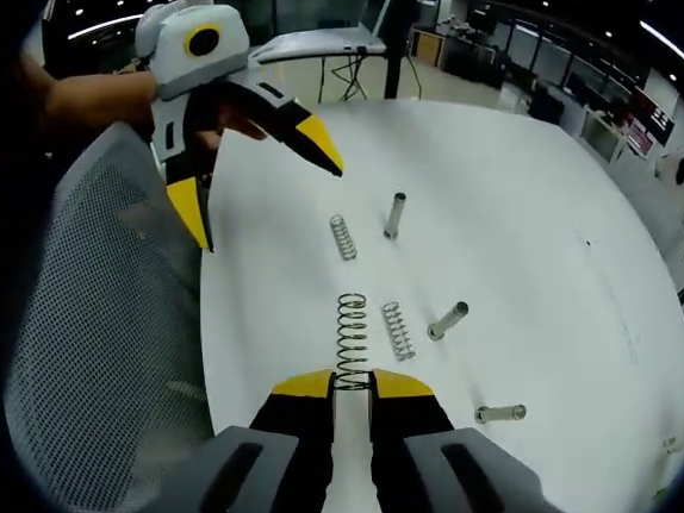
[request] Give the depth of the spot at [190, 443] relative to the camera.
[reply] It's roughly 0.160 m from the lens.
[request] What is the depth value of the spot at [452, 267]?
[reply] 0.257 m or so.
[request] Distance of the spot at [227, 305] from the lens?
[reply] Somewhere near 0.225 m.
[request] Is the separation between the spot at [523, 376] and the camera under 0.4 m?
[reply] yes
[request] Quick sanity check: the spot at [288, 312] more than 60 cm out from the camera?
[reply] no
